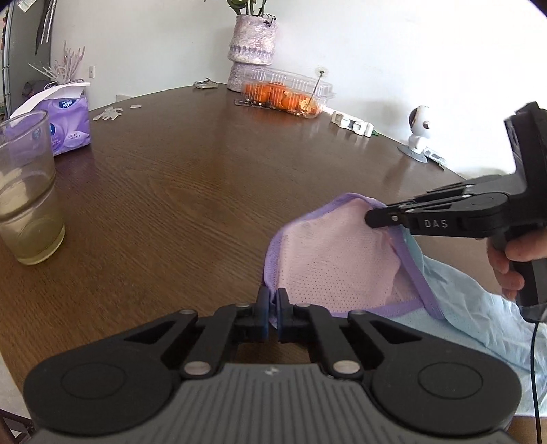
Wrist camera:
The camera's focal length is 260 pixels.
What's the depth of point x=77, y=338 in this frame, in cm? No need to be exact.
12 centimeters from the camera.
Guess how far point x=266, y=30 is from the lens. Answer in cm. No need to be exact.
Close to 54 centimeters.
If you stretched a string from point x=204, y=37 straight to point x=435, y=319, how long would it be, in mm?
Approximately 1036 millimeters.
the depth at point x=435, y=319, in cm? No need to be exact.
Approximately 17 centimeters.
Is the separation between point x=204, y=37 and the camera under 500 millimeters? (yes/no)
No.
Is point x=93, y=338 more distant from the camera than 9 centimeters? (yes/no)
Yes.
